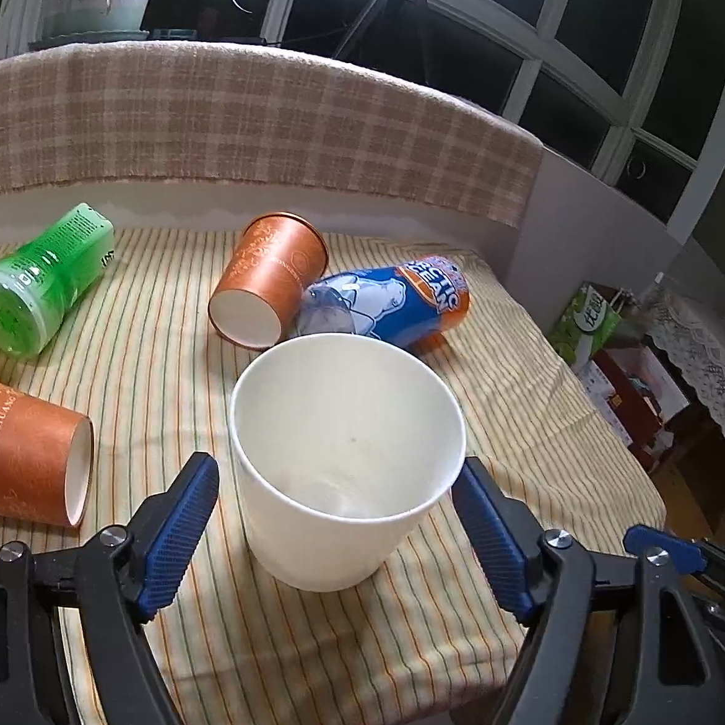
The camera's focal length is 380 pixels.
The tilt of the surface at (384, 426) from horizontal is 80 degrees.
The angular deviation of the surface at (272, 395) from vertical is 17 degrees.
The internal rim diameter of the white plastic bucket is 7.1 centimetres.
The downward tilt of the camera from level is 41 degrees.
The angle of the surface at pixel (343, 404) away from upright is 16 degrees.
